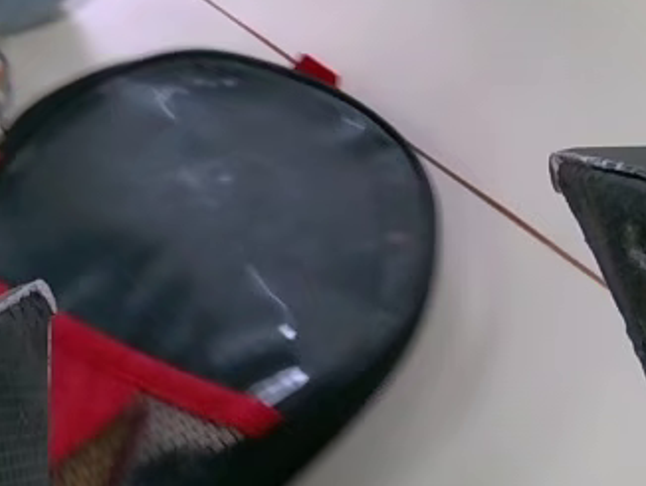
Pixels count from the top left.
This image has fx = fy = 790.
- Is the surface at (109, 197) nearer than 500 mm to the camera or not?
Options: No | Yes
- Yes
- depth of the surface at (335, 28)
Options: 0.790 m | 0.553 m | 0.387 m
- 0.387 m
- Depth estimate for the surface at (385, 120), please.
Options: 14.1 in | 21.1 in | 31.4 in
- 14.1 in
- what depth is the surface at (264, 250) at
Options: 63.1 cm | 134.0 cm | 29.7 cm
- 29.7 cm
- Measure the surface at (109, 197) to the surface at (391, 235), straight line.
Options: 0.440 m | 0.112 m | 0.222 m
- 0.112 m
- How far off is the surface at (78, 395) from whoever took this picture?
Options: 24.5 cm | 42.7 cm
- 24.5 cm
